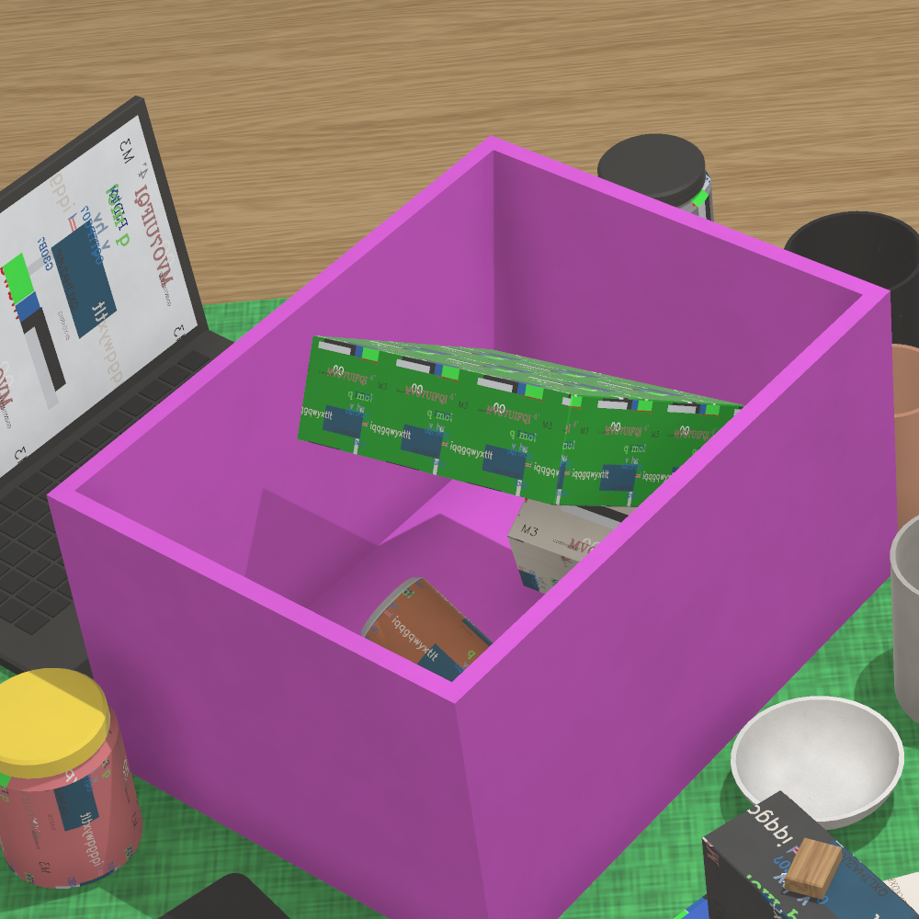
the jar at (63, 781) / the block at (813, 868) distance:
44 centimeters
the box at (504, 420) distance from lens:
183 centimeters
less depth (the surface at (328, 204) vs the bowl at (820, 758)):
the bowl at (820, 758)
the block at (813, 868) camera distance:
170 centimeters
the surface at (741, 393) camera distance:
205 centimeters
